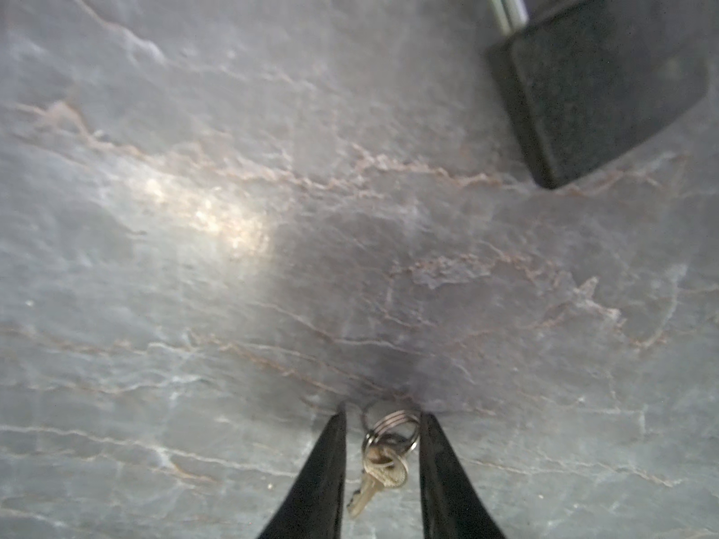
[request] Looking at this photo, what's the depth of the spot at pixel x=641, y=345?
[reply] 87 mm
[request] Which one is closer up, the spot at pixel x=616, y=509 or the spot at pixel x=109, y=78?
[reply] the spot at pixel x=109, y=78
[request] Which sits closer to the camera, the spot at pixel x=153, y=125 or the spot at pixel x=88, y=452, in this frame?
[reply] the spot at pixel x=153, y=125
[request] So how far away from us is the spot at pixel x=139, y=290 in this picture?
[reply] 79 mm
[request] At what distance from the camera does the spot at pixel x=477, y=360 appear?
[reply] 89 mm
